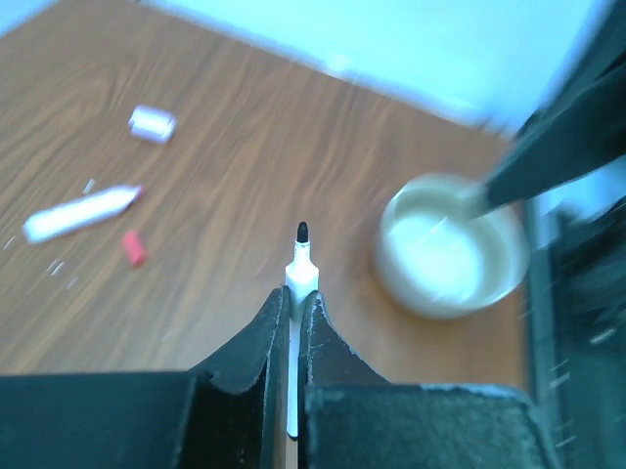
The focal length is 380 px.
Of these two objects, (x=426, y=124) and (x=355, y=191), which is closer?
(x=355, y=191)

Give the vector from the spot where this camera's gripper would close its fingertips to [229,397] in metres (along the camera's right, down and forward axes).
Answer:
(-0.002, -0.007, -0.107)

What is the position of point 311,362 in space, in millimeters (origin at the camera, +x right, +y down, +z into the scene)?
(-2, 27, 81)

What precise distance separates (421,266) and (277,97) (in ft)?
0.991

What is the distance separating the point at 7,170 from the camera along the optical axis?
1.236ft

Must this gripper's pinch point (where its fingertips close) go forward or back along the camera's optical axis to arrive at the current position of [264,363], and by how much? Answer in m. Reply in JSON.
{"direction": "back", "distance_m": 0.068}

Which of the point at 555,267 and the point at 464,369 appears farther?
the point at 555,267

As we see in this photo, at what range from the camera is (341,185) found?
1.524ft

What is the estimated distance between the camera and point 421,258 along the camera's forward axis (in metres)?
0.424

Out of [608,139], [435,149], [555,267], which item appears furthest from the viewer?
[435,149]

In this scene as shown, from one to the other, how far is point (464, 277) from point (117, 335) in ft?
1.143

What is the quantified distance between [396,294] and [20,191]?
384 millimetres

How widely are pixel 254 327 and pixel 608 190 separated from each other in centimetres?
64.8

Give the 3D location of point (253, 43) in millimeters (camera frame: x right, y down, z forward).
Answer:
(-100, -298, 581)

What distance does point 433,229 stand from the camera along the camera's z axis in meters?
0.443

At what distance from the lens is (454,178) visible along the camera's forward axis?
0.517 meters

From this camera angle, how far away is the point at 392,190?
480 mm

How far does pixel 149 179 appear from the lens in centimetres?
40.7

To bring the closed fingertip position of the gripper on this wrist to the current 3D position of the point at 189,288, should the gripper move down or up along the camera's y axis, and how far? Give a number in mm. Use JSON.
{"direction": "down", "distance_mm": 23}

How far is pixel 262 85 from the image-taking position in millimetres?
532

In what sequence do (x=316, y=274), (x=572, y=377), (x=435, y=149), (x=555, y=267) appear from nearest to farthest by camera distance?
(x=316, y=274) → (x=572, y=377) → (x=555, y=267) → (x=435, y=149)

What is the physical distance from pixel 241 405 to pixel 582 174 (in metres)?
0.193

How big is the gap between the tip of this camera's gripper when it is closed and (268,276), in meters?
0.234

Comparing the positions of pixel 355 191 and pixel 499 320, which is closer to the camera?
pixel 499 320

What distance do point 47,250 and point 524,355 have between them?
1.570 feet

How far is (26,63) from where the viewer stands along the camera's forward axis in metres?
0.458

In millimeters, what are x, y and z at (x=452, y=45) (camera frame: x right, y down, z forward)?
(203, -294, 577)
